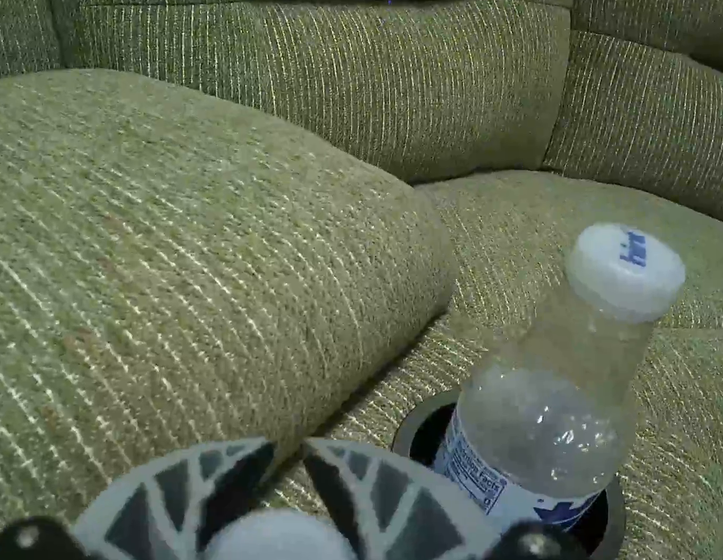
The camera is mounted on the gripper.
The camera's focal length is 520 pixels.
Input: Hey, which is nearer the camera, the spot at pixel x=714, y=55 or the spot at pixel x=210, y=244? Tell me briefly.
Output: The spot at pixel x=210, y=244.
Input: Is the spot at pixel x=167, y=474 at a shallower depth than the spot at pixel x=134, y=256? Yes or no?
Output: Yes
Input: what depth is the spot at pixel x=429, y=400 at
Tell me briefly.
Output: It's about 268 mm away.
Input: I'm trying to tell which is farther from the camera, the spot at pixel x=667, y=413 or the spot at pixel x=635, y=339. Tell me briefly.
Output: The spot at pixel x=667, y=413, it's more distant.
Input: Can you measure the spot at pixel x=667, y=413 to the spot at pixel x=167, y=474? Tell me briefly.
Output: It's about 386 mm.
